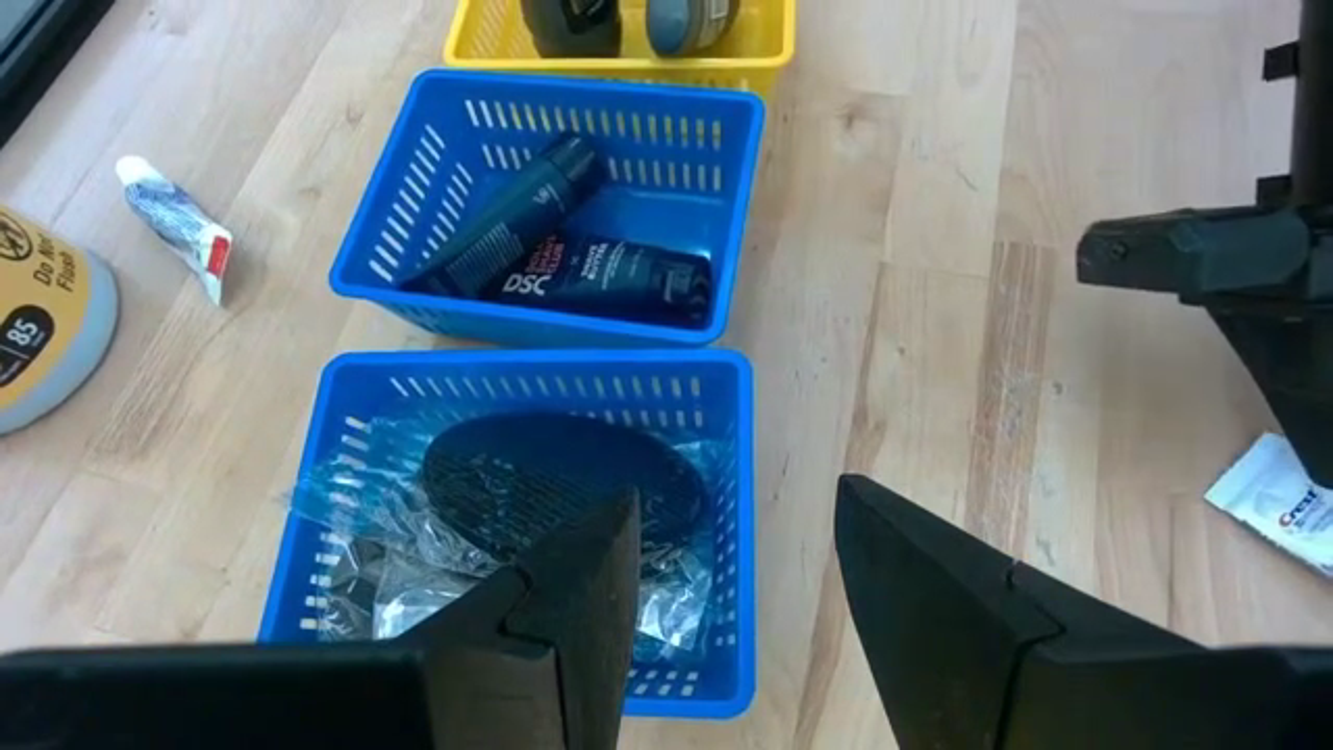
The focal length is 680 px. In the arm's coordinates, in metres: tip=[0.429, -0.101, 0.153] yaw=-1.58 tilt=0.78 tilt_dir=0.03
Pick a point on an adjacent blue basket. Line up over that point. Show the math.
Adjacent blue basket: at (673, 136)
Going straight down, the gripper lands at: (721, 592)
Offset right in the image: about -0.015 m
Offset up in the image: about 0.191 m
Image right, in the arm's axes = (cos(yaw), sin(yaw)) = (cos(-1.58), sin(-1.58)) = (-0.009, -1.000)
Image up, in the arm's axes = (-sin(yaw), cos(yaw)) = (1.000, -0.009)
Move = offset right * image right + offset up * image up = -0.015 * (-0.009, -1.000) + 0.191 * (1.000, -0.009) = (0.191, 0.013) m
Goal = tip + move = (0.429, -0.101) + (0.191, 0.013) = (0.620, -0.088) m
Distance to move = sqrt(0.191^2 + 0.013^2) = 0.191 m
Lined up before the move (within 0.02 m)? 0.191 >= 0.02, so no
